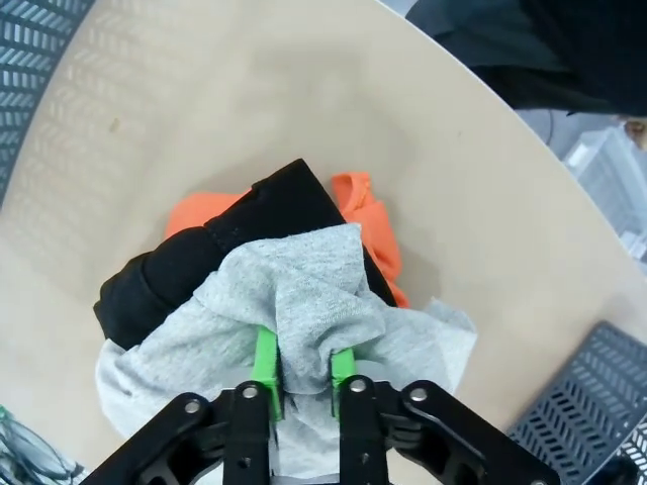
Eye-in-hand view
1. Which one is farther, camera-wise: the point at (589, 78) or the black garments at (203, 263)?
The point at (589, 78)
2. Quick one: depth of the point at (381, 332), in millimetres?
134 millimetres
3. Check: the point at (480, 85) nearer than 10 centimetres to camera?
No
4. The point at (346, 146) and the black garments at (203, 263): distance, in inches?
6.0 inches
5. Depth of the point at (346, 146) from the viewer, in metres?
0.257 metres
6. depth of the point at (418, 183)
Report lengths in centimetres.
26.6 centimetres
